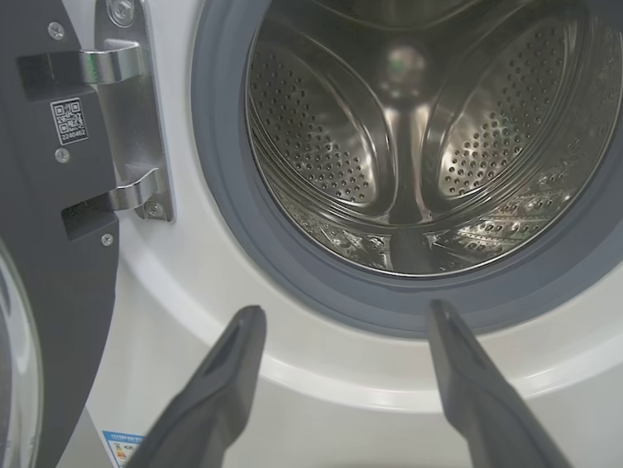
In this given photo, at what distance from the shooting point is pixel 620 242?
275 millimetres

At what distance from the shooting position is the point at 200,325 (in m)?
0.336

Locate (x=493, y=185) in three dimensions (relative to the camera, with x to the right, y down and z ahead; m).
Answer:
(0.273, -0.072, 0.594)

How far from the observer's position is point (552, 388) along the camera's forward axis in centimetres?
33.8

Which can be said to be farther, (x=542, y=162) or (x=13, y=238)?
(x=542, y=162)

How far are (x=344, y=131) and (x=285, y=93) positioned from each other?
95 millimetres

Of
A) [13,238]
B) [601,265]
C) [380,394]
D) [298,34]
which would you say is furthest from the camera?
[298,34]

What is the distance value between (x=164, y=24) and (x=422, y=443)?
405 mm

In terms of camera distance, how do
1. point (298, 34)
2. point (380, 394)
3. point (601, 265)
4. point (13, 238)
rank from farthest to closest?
1. point (298, 34)
2. point (380, 394)
3. point (601, 265)
4. point (13, 238)

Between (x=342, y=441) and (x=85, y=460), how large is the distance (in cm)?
32.1

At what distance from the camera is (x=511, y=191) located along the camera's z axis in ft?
1.928

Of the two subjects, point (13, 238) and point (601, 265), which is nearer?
point (13, 238)

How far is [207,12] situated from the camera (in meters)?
0.225

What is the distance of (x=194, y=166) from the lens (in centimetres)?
27.5

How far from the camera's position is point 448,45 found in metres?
0.507

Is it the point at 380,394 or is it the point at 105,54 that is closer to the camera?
the point at 105,54

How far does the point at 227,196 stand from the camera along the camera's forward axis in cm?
28.2

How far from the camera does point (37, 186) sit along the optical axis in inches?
7.68

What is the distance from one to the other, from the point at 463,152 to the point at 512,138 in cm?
7.0

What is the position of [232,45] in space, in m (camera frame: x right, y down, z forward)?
(-0.044, -0.103, 0.231)

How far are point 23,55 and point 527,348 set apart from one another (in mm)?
387

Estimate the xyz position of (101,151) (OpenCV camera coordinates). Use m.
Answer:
(-0.111, -0.043, 0.228)

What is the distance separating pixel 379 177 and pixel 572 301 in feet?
1.164
